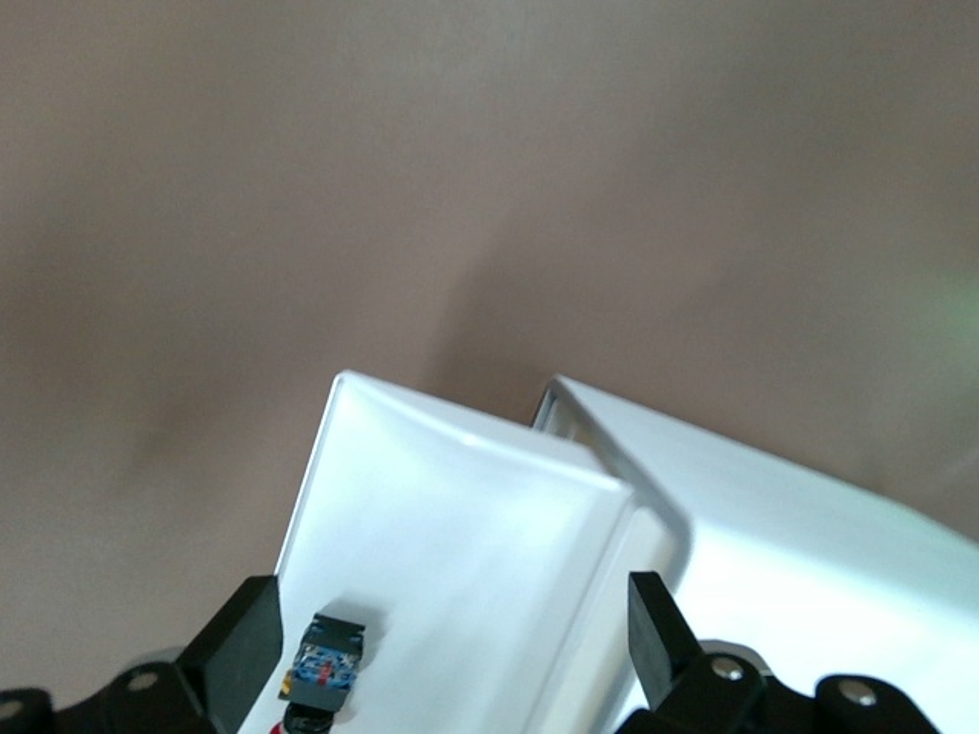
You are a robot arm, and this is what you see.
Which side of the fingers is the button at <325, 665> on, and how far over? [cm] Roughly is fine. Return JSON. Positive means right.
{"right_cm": -8}
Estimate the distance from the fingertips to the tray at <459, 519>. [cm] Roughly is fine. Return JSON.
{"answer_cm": 19}
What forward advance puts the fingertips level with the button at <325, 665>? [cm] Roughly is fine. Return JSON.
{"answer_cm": 16}
